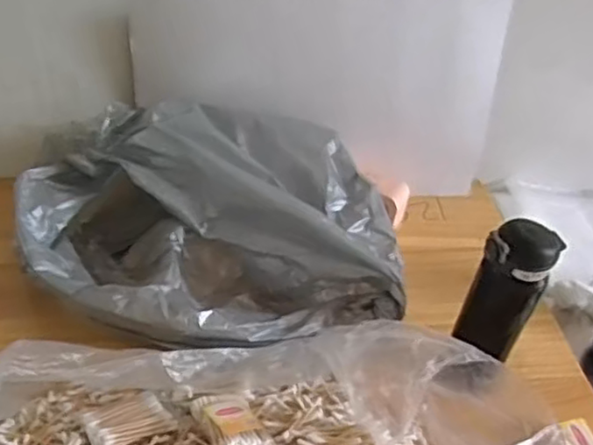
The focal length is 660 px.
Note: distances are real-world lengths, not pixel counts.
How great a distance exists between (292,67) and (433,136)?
235 millimetres

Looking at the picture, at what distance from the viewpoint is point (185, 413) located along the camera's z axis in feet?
1.99

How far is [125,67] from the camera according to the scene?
89.6 cm

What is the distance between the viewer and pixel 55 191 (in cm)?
83.2

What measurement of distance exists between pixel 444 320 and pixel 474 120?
32.4 centimetres

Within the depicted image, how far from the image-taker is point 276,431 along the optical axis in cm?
58.6

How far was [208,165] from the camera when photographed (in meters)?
0.79

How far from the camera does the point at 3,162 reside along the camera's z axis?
95.9 cm

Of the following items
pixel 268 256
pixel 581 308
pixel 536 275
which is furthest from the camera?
pixel 581 308

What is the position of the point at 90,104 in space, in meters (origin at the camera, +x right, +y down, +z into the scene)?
(-0.293, -0.166, 0.919)

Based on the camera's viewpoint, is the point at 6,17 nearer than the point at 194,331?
No

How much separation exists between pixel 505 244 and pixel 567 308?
37.4 cm

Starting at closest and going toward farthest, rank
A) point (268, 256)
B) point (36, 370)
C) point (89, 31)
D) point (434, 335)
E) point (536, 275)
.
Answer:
point (36, 370)
point (434, 335)
point (536, 275)
point (268, 256)
point (89, 31)

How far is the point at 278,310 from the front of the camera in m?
0.83

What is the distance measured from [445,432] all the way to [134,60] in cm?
59.4

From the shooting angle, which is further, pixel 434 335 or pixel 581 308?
pixel 581 308

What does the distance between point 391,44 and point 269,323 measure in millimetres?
428

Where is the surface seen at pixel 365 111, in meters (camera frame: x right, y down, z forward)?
(0.093, -0.156, 0.979)

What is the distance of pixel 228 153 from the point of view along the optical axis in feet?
2.65

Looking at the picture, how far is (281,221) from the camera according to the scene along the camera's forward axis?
0.78 metres

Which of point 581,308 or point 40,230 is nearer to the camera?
point 40,230

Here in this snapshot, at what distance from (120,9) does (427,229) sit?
537 millimetres

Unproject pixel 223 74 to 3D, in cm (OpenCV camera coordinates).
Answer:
(-10.0, -19.6, 88.9)
